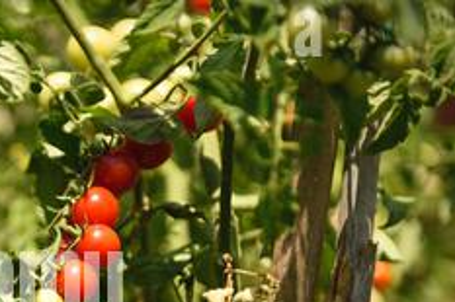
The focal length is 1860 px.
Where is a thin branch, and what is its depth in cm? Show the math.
Pixel: (231, 168)
Edges: (219, 256), (250, 43)
Apparent size = √((250 - 219)² + (256 - 43)²) = 215 px
True size ≈ 12.8 cm
Distance = focal length · true size / apparent size = 1860 · 12.8 / 215 = 110.7 cm
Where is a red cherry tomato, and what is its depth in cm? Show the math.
Pixel: (149, 152)
Edges: (125, 149), (170, 154)
Apparent size = √((170 - 125)² + (154 - 149)²) = 45 px
True size ≈ 2.8 cm
Distance = focal length · true size / apparent size = 1860 · 2.8 / 45 = 115.7 cm
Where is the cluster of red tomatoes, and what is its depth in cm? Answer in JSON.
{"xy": [106, 217], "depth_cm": 109.1}
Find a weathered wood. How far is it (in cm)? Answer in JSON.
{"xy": [293, 299], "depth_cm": 109.5}
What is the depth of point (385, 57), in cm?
98.0
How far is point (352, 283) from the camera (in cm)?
109.3
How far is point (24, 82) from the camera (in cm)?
108.8
